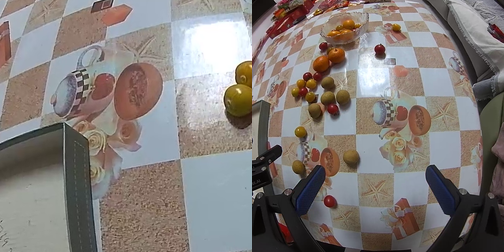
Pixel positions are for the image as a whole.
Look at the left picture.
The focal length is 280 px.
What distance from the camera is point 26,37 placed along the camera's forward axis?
0.335m

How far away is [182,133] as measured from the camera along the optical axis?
19.8cm

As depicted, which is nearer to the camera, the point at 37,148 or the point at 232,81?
the point at 232,81

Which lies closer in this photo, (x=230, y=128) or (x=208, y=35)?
(x=230, y=128)

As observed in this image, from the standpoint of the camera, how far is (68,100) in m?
0.256

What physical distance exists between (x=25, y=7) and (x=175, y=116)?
30.6cm

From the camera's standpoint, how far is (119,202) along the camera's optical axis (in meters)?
0.197

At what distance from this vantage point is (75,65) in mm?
272

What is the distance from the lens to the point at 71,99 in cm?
25.5

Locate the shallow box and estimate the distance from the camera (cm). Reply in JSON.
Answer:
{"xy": [76, 188], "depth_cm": 18.9}

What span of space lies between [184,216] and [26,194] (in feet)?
0.450

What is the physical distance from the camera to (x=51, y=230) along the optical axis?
0.676 feet

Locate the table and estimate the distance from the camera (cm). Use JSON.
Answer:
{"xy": [219, 188], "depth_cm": 17.2}

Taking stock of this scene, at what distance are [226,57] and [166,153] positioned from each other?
0.296 feet

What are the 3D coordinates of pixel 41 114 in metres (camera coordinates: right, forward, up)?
(-0.081, 0.264, 0.014)

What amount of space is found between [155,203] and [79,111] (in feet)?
0.351

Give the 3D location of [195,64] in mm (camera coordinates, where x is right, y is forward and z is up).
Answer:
(52, 218, 50)

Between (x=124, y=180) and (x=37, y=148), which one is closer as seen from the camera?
(x=124, y=180)

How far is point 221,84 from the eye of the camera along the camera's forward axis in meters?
0.203
